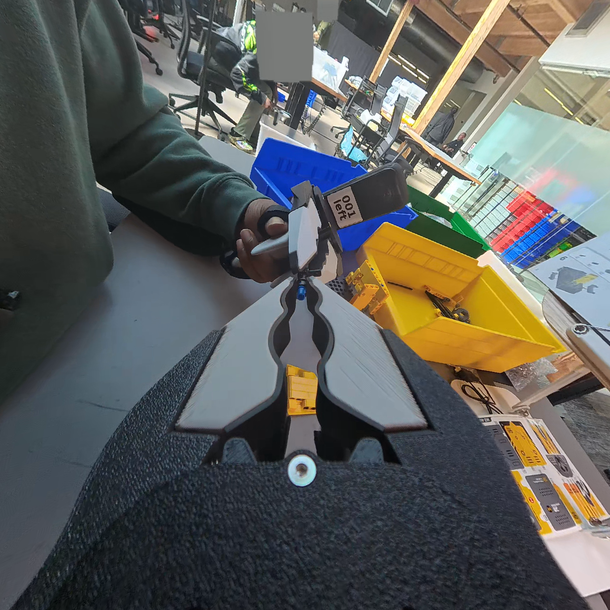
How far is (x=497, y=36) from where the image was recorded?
4946mm

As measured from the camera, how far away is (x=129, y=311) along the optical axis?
0.249 meters

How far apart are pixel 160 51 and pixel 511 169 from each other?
567.4 cm

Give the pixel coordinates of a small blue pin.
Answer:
[300,292]

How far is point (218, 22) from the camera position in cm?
387.7

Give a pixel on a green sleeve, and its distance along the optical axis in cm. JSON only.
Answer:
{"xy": [148, 185], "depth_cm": 32.2}

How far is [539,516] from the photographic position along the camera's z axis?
287 millimetres

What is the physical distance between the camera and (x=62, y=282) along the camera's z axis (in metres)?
0.199

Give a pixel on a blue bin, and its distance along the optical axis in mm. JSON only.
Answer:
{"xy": [297, 168], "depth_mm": 538}

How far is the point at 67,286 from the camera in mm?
203

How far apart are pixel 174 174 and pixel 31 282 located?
0.208 m

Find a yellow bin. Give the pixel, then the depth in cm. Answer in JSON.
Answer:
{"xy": [462, 343], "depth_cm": 35.5}

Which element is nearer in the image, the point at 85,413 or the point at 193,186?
the point at 85,413

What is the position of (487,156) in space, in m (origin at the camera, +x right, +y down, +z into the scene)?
(3.484, -2.846, 4.894)

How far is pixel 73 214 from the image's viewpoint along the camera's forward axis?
19.9cm

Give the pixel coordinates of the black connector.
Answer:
(307,272)

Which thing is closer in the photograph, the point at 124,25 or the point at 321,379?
the point at 321,379

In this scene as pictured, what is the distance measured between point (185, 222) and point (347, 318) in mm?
324

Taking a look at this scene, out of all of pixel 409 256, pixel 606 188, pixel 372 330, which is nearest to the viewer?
pixel 372 330

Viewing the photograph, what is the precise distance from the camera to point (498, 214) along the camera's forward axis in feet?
15.138

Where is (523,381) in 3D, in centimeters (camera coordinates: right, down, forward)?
(39.3, 13.8, 46.1)

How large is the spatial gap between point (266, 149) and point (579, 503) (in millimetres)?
703
